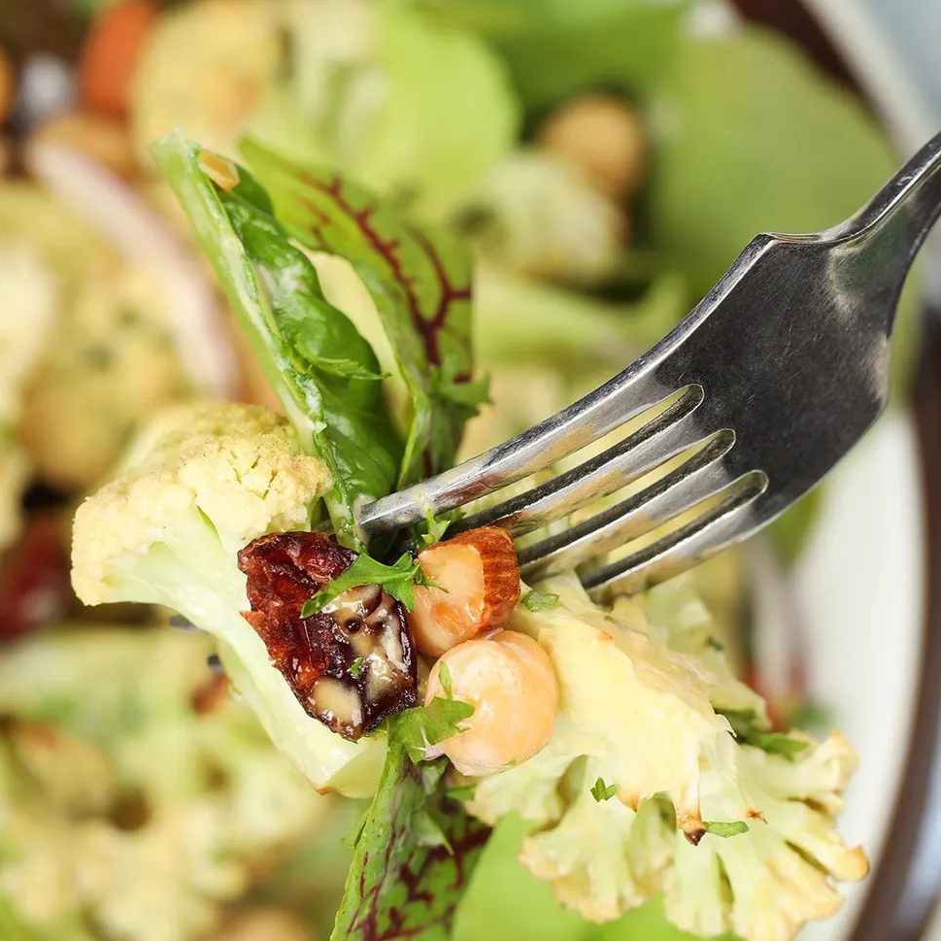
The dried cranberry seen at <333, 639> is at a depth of 16.3 centimeters.
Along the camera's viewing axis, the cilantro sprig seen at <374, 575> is 16.2 centimeters out.
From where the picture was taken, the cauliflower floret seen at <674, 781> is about 16.2 centimeters away.
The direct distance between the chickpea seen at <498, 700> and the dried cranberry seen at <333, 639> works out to 1.4 centimeters.
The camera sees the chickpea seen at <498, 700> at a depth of 16.0 centimeters.
